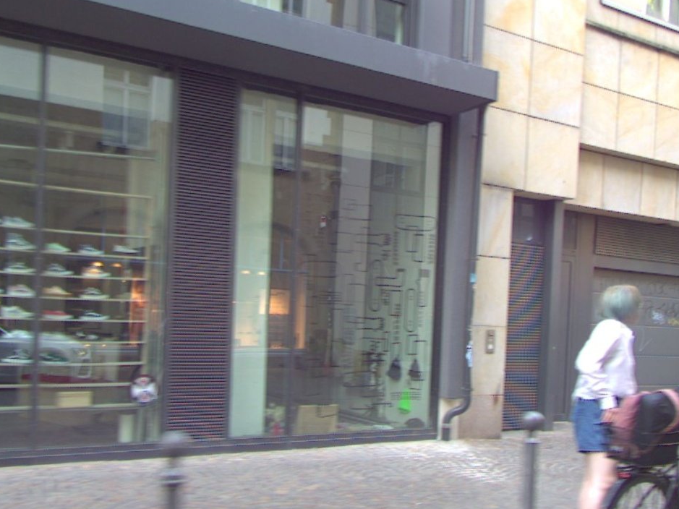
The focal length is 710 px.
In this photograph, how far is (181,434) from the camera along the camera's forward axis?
271 inches

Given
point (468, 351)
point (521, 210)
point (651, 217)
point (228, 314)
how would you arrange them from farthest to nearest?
1. point (651, 217)
2. point (521, 210)
3. point (468, 351)
4. point (228, 314)

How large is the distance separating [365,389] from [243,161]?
376 cm

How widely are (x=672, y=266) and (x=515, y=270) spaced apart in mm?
4124

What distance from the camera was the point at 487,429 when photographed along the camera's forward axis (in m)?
9.23

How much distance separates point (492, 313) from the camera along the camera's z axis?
30.6 feet

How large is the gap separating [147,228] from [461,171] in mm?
3910

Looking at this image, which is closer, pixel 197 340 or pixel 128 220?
pixel 197 340

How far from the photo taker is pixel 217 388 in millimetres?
7170

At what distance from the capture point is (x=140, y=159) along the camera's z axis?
7.70 metres

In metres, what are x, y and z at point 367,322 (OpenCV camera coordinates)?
(0.38, 0.91, 9.98)

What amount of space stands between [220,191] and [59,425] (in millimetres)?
2715

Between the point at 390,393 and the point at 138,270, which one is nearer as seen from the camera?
the point at 138,270

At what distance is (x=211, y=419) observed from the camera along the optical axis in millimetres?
7063

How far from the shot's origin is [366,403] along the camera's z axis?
972 centimetres

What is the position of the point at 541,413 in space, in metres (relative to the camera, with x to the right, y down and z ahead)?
(0.96, 0.74, 3.47)

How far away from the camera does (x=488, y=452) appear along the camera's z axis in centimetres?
792

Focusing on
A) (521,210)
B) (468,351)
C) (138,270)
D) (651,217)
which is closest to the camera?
(138,270)

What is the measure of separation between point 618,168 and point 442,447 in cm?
546

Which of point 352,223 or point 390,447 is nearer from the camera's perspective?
point 390,447

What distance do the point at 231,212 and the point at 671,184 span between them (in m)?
7.87

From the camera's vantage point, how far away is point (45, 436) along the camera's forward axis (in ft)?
20.4

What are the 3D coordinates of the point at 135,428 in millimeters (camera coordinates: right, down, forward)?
(-2075, 1689, 6946)
